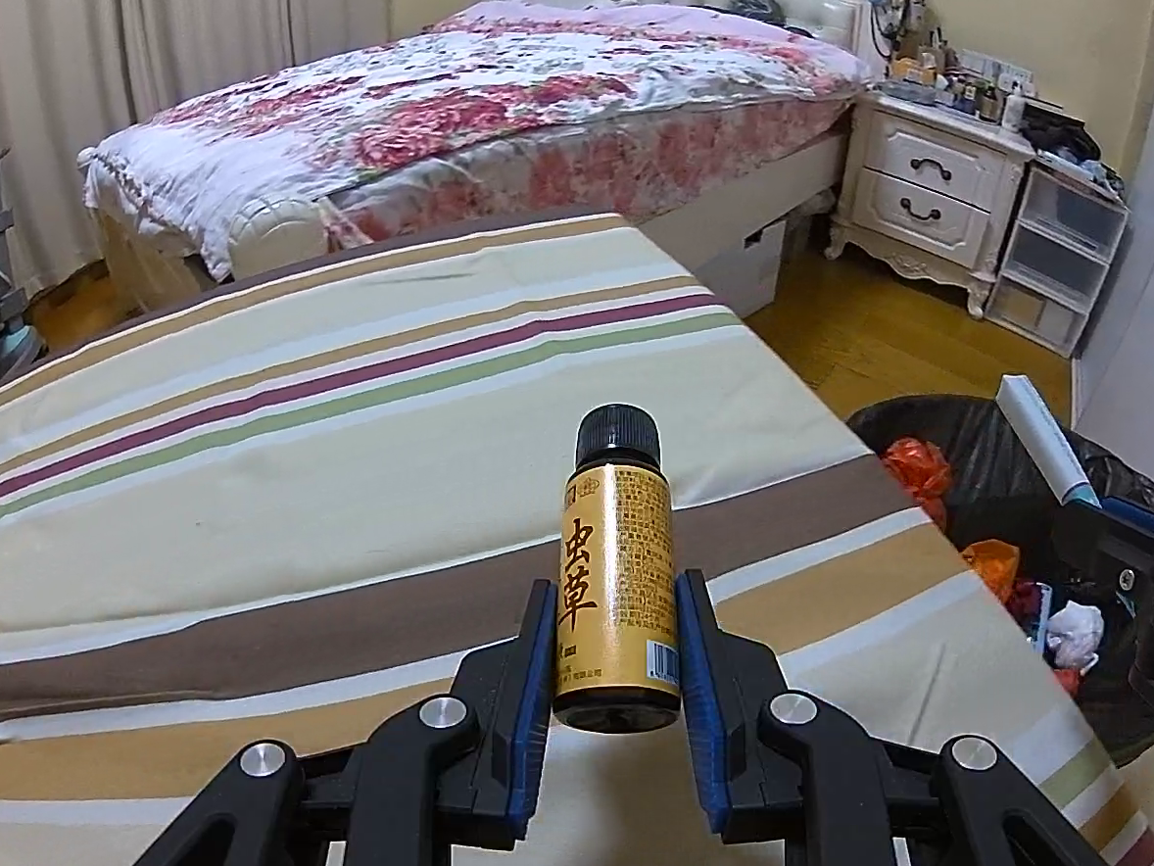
1. From this photo, how wide is the small yellow bottle near column 615, row 557? I need it in centimeters.
About 2.1 cm.
2. Between the small yellow bottle near column 615, row 557 and the red plastic bag near column 920, row 468, what's the distance? I need it in centimeters.
Best guess: 29.4 cm.
3. how far away is the small yellow bottle near column 615, row 557 from the camera in this shot
I need it in centimeters.
10.9 cm or so.
4. Next: the black cap near column 620, row 429 or the striped cloth near column 262, row 522, which is closer to the camera?
The black cap is closer to the camera.
